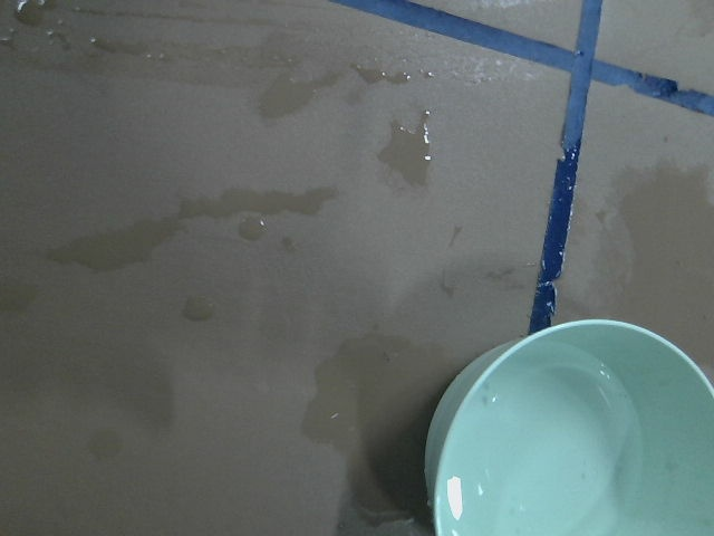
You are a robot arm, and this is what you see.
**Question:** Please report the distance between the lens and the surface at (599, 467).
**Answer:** The surface at (599, 467) sits about 0.223m away.

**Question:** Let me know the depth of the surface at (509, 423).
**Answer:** 0.218m or so.

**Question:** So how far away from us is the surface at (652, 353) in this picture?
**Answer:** Depth: 0.195m.

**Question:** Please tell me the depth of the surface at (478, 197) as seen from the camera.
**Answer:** Estimated at 0.224m.

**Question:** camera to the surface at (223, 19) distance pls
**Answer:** Roughly 0.206m.

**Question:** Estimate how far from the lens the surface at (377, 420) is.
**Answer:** Maybe 0.213m.

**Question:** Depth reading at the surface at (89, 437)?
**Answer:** Maybe 0.192m.

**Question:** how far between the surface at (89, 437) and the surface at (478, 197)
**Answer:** Roughly 0.181m.

